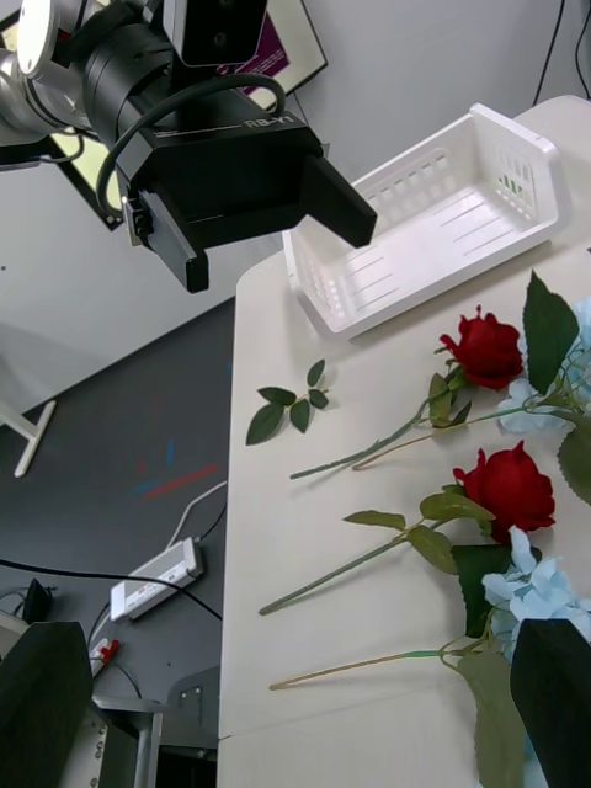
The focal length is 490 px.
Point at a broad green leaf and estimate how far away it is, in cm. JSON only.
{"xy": [550, 326], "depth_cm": 40.2}
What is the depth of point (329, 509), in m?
0.551
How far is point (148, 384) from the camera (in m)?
2.669
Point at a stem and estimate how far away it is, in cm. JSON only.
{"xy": [498, 414], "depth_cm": 49.6}
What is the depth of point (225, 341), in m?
2.532
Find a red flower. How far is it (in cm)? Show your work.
Location: (514, 488)
Edges: (489, 458), (535, 529)
Span in the image = √((535 − 489)² + (529 − 458)²) = 85 px
Actual span ≈ 6.7 cm
Distance from the camera = focal length × actual span / span in the image = 490 × 6.7 / 85 = 38.6 cm
